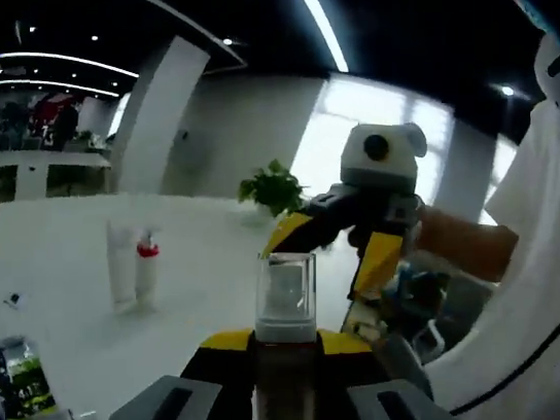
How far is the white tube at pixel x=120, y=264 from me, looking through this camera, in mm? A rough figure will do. 266 millimetres
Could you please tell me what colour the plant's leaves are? The plant's leaves are green.
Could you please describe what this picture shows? A gripper with black and yellow fingers holds a bottle with a clear cap over a white table, with another gripper, a plant and some other items in a bright room with a dark ceiling.
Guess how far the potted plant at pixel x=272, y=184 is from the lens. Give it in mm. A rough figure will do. 1165 millimetres
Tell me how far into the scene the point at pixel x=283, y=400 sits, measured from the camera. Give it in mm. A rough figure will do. 73 millimetres
